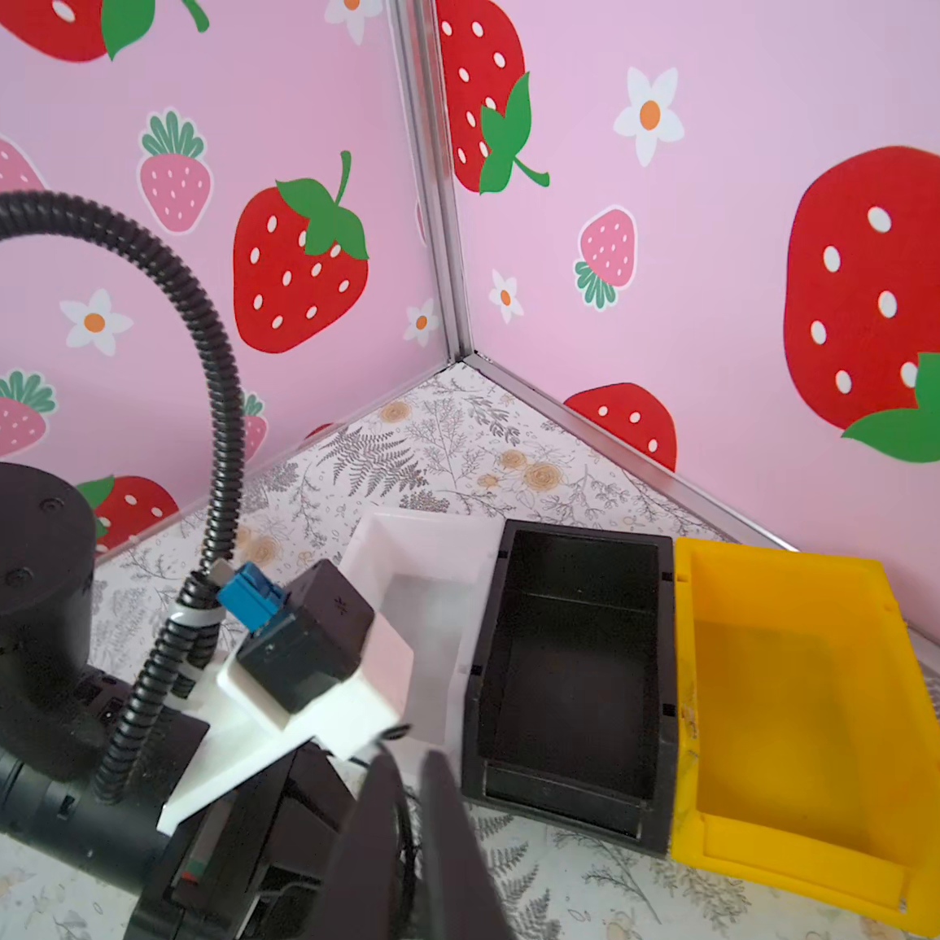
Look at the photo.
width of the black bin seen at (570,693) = 120mm.
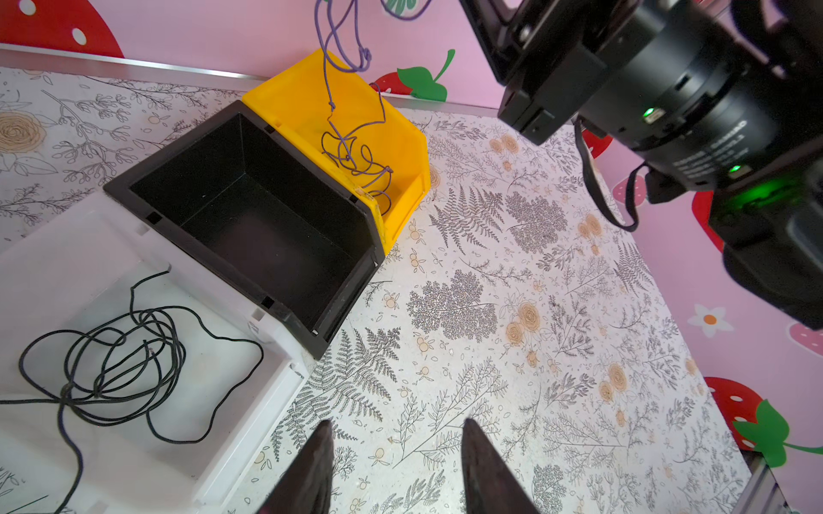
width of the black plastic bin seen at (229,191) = 118mm.
